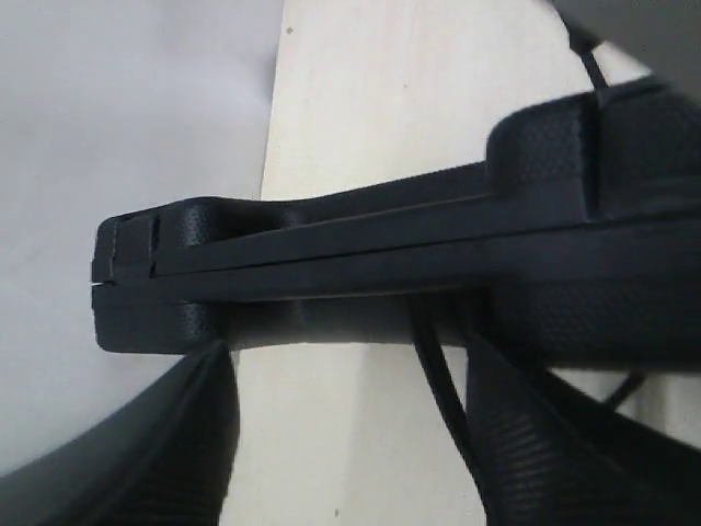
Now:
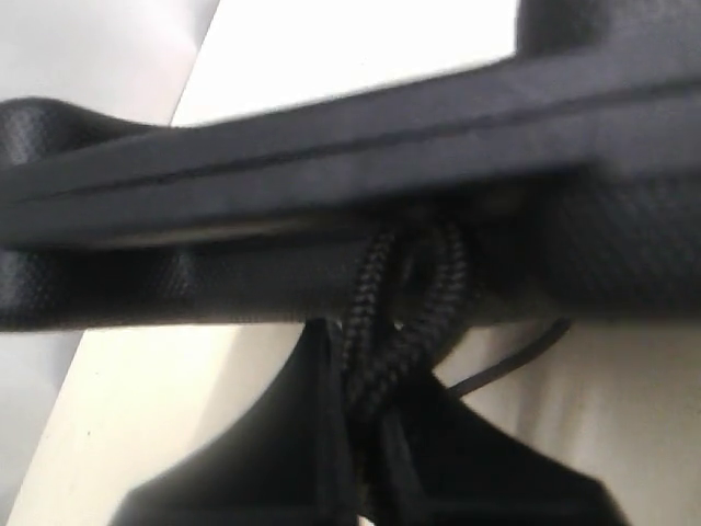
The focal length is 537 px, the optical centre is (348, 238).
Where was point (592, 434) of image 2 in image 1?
hidden
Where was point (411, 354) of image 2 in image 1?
moved
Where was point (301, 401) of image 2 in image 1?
on the gripper
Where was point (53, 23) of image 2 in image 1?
[110, 60]
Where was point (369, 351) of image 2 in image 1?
on the gripper
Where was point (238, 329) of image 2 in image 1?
hidden
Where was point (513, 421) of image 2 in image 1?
hidden
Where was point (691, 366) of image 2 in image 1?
out of view
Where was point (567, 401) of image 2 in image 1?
hidden
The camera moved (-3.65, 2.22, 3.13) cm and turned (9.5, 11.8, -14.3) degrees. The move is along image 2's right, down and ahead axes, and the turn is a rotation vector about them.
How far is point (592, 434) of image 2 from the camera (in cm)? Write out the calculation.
Same point in image 1: hidden, so can't triangulate
Estimated depth: about 23.8 cm
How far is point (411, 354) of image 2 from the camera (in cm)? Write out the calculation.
Same point in image 1: it moved, so can't triangulate
Estimated depth: about 8.4 cm
